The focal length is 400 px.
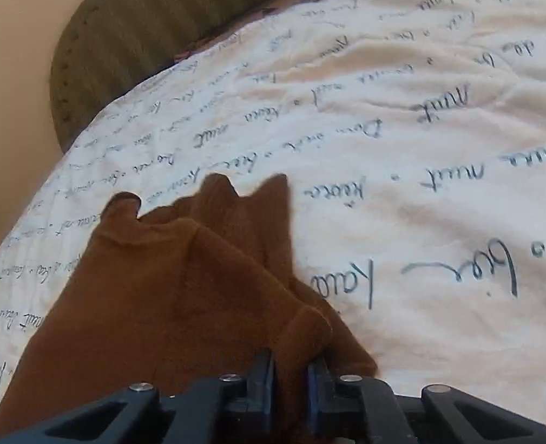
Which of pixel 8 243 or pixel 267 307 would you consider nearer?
pixel 267 307

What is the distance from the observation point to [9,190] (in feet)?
3.329

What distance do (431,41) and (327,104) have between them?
103 millimetres

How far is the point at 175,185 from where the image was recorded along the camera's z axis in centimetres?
35.5

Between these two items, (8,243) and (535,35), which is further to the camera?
(8,243)

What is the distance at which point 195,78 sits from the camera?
0.526 m

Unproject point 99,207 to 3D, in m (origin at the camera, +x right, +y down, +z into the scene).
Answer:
(-0.200, -0.020, 0.436)

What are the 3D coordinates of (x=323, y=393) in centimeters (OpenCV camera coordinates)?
(1.2, 4.2, 9.3)

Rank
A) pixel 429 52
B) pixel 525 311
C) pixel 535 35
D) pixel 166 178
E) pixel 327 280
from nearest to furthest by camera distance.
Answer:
pixel 525 311
pixel 327 280
pixel 535 35
pixel 429 52
pixel 166 178

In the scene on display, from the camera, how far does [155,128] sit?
49.8 cm

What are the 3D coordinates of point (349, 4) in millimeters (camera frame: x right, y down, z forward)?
(84, -255, 417)

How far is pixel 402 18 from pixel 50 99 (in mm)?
1007

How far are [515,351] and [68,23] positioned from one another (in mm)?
1207

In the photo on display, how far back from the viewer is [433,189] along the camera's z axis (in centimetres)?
18.8

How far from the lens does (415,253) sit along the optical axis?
169 mm

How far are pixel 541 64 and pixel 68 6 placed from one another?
115.1 centimetres

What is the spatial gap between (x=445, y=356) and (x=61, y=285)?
362 millimetres

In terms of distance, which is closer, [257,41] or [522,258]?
[522,258]

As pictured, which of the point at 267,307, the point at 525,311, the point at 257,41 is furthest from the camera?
the point at 257,41

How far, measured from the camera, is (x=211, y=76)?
0.496 meters

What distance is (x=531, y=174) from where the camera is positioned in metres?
0.156

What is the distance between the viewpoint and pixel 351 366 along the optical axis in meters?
0.126

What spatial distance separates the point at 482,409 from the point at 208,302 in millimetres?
126
